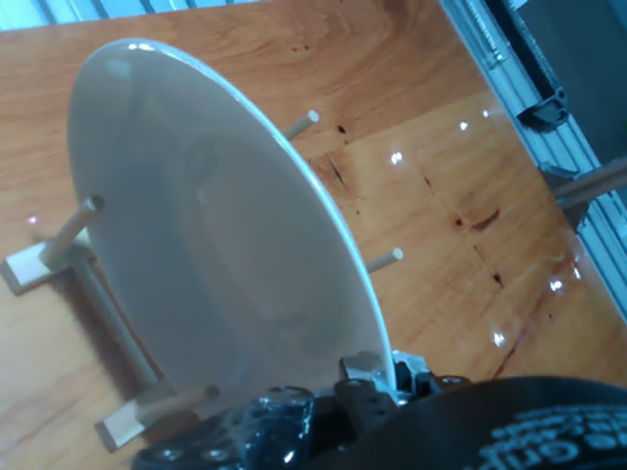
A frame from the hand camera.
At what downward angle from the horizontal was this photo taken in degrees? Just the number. 47
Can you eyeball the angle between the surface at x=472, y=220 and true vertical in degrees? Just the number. 90
